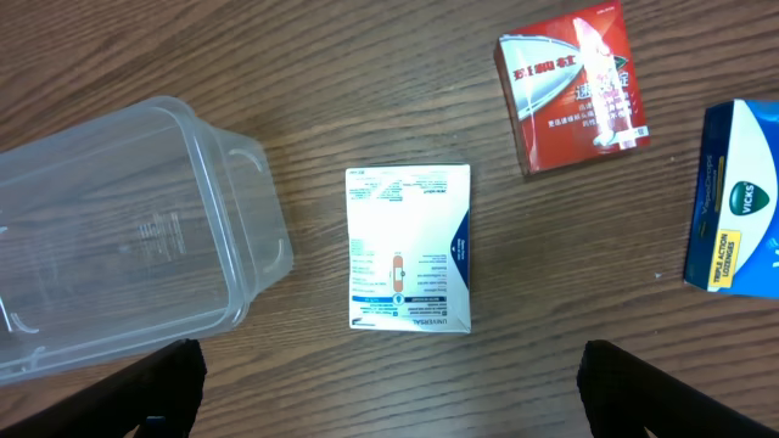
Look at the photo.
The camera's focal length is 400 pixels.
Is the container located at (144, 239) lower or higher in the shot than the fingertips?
higher

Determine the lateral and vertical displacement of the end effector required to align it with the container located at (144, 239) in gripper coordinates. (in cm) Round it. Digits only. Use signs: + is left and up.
(21, -8)

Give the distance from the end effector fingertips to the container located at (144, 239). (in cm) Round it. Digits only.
31

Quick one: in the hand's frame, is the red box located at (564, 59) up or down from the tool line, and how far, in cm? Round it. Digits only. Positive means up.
6

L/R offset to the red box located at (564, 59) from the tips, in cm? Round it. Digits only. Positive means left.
-11

